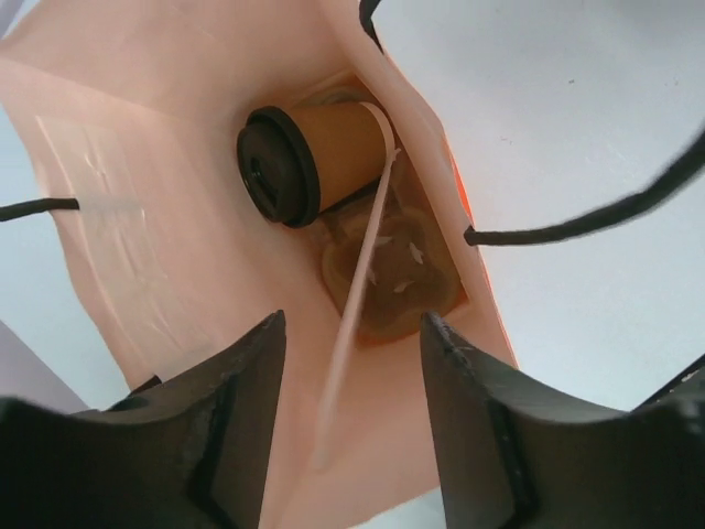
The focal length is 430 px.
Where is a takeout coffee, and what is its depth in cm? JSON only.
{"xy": [304, 157], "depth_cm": 28.1}
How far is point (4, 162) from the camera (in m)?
0.46
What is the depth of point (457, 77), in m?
0.37
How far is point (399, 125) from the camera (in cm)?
31.6
